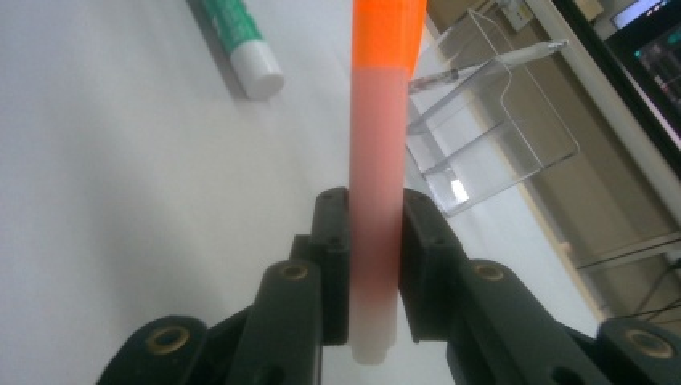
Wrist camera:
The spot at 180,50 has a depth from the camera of 20.0 cm.
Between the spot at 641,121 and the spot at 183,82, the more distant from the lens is the spot at 641,121.
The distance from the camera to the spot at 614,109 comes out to 134.1 cm.
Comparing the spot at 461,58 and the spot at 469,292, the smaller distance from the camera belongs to the spot at 469,292.
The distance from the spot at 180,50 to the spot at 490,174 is 22.4 cm.
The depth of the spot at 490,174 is 26.2 cm.
